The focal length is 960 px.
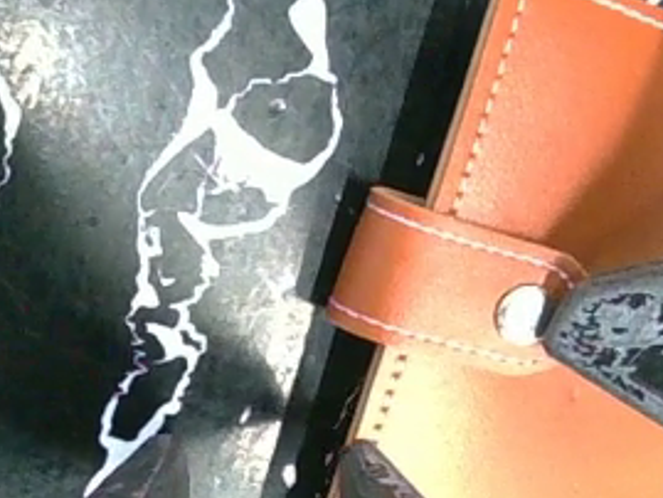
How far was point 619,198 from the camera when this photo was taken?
156 mm

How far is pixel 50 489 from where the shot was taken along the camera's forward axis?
14.0 cm

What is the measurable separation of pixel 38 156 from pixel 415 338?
6.0 cm

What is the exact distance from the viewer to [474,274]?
14.5 centimetres

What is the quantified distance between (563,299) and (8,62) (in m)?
0.088

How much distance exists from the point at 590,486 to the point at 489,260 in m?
0.056

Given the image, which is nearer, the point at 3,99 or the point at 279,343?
the point at 3,99

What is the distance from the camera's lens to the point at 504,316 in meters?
0.147

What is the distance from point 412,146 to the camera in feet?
0.510

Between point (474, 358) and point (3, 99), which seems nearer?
point (3, 99)

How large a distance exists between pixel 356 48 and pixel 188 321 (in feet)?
0.156

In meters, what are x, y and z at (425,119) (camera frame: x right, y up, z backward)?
(0.015, 0.020, -0.155)

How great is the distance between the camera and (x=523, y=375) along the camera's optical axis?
0.527 ft

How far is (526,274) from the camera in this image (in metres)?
0.148

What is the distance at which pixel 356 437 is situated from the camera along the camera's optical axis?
151 mm

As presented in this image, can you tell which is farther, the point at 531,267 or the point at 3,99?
the point at 531,267

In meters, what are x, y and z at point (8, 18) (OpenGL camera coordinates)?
(-0.041, 0.029, -0.121)

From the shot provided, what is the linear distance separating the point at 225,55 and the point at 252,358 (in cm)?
4.7

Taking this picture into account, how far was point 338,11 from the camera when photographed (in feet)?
0.469

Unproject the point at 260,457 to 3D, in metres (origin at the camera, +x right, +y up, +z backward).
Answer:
(-0.012, -0.035, -0.157)
